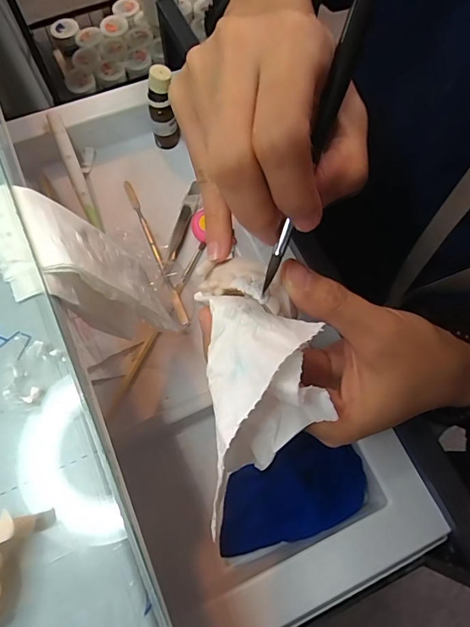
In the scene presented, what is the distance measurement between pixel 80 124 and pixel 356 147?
311 mm

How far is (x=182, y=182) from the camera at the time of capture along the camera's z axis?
40.6 cm

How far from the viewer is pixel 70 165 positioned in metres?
0.366

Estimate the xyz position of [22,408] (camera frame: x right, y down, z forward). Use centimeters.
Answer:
(-7.7, 3.4, 15.1)

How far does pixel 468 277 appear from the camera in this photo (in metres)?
0.251

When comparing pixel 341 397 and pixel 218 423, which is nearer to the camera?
pixel 218 423

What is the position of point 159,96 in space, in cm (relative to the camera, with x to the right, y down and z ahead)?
(-6.6, -18.9, 36.4)

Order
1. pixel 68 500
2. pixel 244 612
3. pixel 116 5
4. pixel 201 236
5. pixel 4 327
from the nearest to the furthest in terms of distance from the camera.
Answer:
pixel 68 500
pixel 4 327
pixel 244 612
pixel 201 236
pixel 116 5

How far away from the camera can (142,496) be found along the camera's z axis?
0.974ft

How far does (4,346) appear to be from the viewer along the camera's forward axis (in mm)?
159

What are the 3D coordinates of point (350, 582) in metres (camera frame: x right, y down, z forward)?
(0.071, 0.167, 0.258)

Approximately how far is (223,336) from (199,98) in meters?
0.093

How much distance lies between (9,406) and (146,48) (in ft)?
2.800

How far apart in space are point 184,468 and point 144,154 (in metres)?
0.300

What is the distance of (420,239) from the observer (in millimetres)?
284

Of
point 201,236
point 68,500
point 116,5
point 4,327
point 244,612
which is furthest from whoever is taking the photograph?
point 116,5

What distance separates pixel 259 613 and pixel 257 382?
0.183 metres

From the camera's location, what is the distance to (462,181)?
0.796 ft

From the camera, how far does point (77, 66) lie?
787 mm

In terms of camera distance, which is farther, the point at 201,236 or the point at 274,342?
the point at 201,236

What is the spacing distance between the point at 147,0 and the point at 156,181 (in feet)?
1.917

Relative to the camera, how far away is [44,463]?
0.145m

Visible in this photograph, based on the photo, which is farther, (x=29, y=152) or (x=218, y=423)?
(x=29, y=152)
